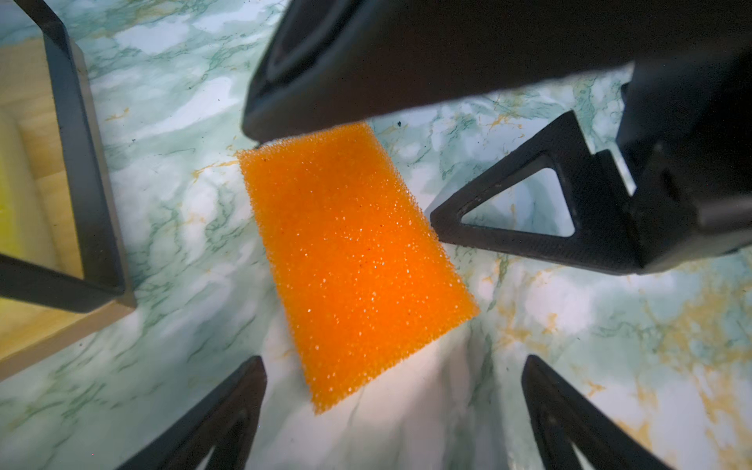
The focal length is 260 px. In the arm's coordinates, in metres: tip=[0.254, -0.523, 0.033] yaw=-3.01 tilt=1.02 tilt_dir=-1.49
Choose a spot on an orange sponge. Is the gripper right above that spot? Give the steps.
Orange sponge: at (374, 294)
Going straight down, the gripper lands at: (390, 370)
Gap right in the image ≈ -0.007 m
Gap up in the image ≈ 0.024 m
Image right, in the arm's axes = (cos(yaw), sin(yaw)) = (cos(-3.01), sin(-3.01)) = (-0.991, -0.131)
Image up, in the arm's axes = (-sin(yaw), cos(yaw)) = (0.131, -0.991)
Move = gap right · image right + gap up · image up = -0.007 · (-0.991, -0.131) + 0.024 · (0.131, -0.991) = (0.010, -0.023) m
New position = tip + move = (0.254, -0.523) + (0.010, -0.023) = (0.264, -0.546) m
Length of the move = √(0.010² + (-0.023)²) = 0.025 m
Lined up (within 0.02 m)? 0.025 ≥ 0.02, so no
